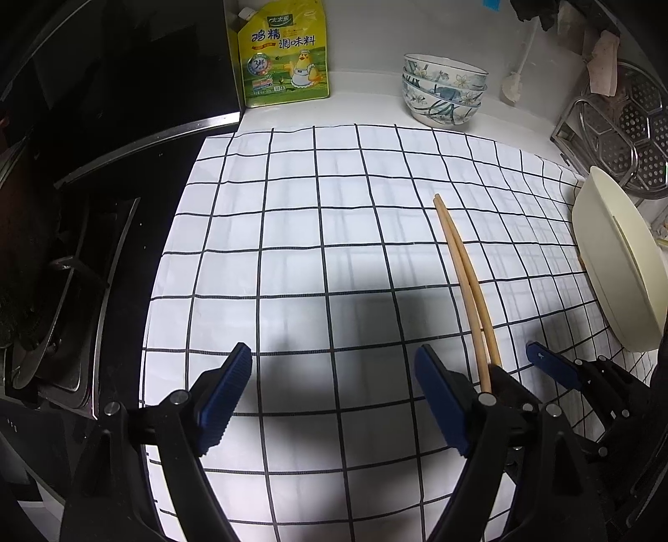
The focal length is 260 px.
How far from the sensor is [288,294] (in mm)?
175

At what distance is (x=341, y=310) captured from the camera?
0.172m

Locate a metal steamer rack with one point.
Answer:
(626, 129)

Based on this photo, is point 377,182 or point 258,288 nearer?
point 258,288

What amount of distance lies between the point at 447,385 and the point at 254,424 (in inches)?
4.54

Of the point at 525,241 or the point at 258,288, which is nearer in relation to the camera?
the point at 258,288

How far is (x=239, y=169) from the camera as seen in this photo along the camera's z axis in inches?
8.84

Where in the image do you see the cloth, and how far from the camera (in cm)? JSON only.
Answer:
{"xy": [313, 229], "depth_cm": 20.1}

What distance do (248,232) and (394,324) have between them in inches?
5.22

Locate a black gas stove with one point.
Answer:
[84, 208]

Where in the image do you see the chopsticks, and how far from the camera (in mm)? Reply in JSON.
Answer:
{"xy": [464, 267], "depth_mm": 191}

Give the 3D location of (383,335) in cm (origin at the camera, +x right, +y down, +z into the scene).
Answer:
(3.3, 3.7, 16.5)

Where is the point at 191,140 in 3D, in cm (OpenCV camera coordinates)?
(-19.2, -18.8, 26.9)

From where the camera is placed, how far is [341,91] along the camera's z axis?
33.3 cm

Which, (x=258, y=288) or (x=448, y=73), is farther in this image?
(x=448, y=73)

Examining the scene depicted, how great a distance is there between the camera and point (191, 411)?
66 mm

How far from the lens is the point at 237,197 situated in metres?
0.211

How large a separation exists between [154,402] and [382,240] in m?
0.207

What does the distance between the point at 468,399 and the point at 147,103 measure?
448 mm

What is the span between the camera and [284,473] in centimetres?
12.0

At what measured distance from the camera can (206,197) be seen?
0.676 feet
